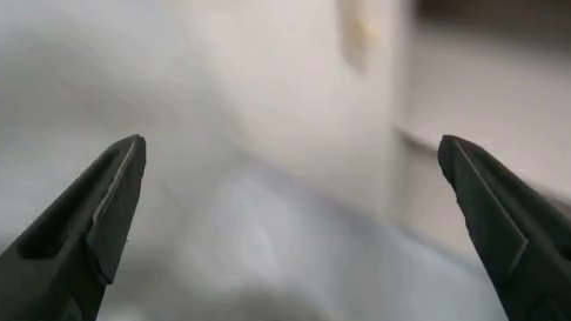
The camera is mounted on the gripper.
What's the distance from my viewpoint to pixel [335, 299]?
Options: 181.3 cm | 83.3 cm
83.3 cm
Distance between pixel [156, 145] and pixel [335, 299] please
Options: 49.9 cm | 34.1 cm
49.9 cm
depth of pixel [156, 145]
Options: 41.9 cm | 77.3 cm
77.3 cm
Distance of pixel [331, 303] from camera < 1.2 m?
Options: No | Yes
Yes
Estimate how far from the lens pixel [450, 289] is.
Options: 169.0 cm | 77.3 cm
77.3 cm
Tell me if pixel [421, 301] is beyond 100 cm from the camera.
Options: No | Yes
No
